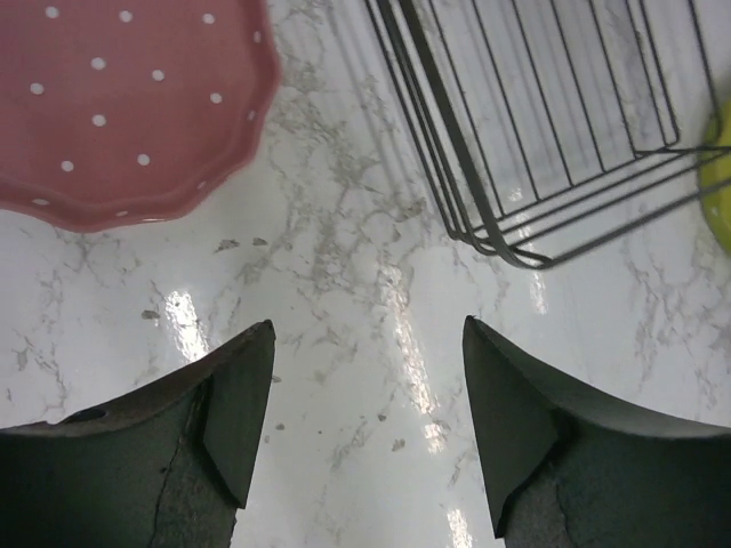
Panning which way, left or right, would carry the pink plate seen at (114, 103) out of view before it ever reaches the centre?
right
If you cut the picture in two and binned the half without the part of the pink plate seen at (114, 103), which half, right or left, did you bin?
right
